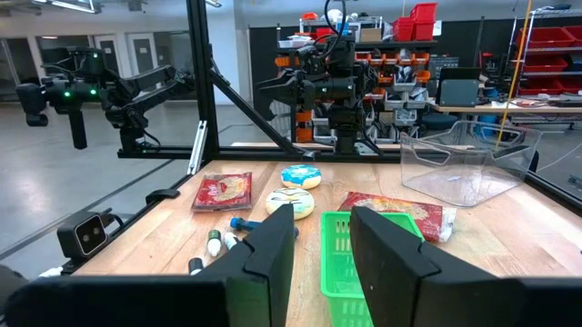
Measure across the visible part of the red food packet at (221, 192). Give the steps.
Real size ≈ 10.1 cm
Edge pixels: (197, 193), (250, 191)
Size in pixels = √((250 − 197)² + (193 − 191)²) = 53 px
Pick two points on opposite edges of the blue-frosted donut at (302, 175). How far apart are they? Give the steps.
Real size ≈ 8.0 cm
Edge pixels: (281, 173), (320, 179)
Size in pixels = √((320 − 281)² + (179 − 173)²) = 39 px
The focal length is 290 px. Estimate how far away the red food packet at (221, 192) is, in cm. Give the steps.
Distance from the camera = focal length × real size ÷ size in pixels = 290 × 10.1 ÷ 53 = 55.3 cm
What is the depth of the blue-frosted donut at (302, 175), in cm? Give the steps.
Distance from the camera = focal length × real size ÷ size in pixels = 290 × 8.0 ÷ 39 = 59.5 cm
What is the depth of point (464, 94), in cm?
221.6
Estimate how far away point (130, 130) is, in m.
0.81
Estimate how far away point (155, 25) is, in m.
4.26
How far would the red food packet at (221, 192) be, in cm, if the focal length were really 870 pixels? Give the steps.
Distance from the camera = focal length × real size ÷ size in pixels = 870 × 10.1 ÷ 53 = 165.8 cm
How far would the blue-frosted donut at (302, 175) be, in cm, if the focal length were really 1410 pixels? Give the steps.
Distance from the camera = focal length × real size ÷ size in pixels = 1410 × 8.0 ÷ 39 = 289.2 cm
